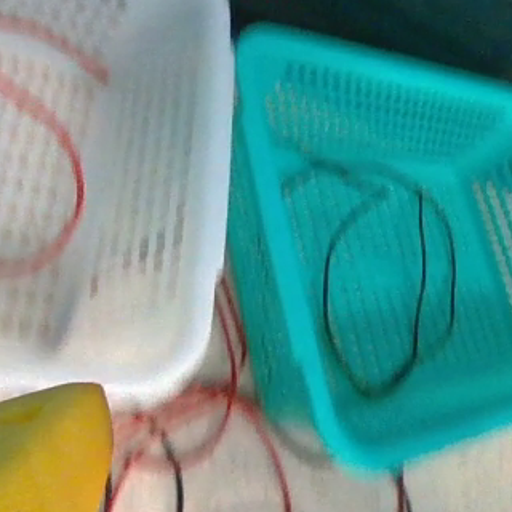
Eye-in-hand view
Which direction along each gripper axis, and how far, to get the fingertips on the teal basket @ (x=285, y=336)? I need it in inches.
0.8 inches to the left / 5.2 inches down / 6.9 inches forward
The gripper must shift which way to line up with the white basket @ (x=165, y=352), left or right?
left
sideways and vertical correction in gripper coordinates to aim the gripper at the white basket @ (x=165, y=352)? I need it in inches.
2.7 inches to the left / 4.4 inches down
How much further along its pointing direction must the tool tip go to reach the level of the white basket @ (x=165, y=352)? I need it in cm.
approximately 14.0 centimeters
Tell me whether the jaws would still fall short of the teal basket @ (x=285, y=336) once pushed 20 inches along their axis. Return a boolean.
false
